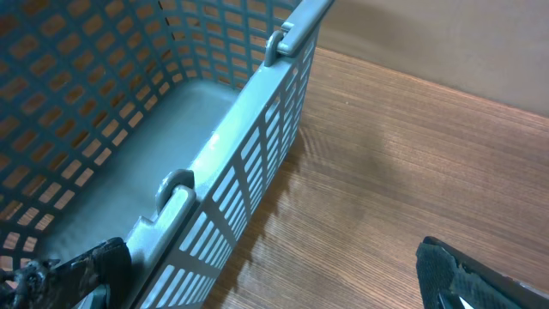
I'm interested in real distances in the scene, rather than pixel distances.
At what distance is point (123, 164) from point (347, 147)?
0.347 m

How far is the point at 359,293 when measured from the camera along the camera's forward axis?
341 mm

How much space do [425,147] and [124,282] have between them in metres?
0.450

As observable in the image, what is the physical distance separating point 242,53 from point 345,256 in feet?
1.025

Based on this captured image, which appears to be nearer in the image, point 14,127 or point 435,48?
point 14,127

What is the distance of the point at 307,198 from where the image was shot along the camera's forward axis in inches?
15.92

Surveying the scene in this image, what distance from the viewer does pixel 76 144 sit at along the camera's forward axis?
35.3cm

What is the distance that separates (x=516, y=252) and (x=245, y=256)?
349 mm

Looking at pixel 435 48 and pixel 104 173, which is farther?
pixel 435 48

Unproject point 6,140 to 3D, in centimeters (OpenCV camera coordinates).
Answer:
(-27.1, -1.5, 27.7)

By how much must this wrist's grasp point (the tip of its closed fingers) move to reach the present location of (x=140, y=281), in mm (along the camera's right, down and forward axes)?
(-49, 13, 6)

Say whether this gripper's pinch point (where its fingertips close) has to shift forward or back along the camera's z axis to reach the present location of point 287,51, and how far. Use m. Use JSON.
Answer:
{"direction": "forward", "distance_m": 0.082}

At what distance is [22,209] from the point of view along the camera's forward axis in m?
0.319

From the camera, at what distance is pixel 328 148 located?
443 mm

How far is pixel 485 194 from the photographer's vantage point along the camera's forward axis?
1.287 ft

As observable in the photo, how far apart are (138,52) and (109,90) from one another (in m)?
0.068

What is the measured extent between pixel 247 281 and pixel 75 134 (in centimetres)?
28.5

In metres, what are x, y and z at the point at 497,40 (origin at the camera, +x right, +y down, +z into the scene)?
(0.321, -0.166, 0.399)

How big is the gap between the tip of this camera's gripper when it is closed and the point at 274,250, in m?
0.292

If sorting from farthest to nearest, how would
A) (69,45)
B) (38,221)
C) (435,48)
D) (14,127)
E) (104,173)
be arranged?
(435,48), (104,173), (38,221), (69,45), (14,127)

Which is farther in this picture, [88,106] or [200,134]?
[200,134]

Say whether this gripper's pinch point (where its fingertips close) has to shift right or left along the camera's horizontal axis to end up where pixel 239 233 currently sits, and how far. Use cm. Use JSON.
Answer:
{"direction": "left", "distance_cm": 4.4}

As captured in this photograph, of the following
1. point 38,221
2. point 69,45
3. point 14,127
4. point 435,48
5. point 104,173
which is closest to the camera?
point 14,127

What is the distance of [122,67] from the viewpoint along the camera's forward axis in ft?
1.226

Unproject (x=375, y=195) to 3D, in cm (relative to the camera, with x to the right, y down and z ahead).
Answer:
(14.3, 5.8, 40.1)

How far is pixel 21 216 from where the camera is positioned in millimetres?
321

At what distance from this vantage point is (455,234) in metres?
0.368
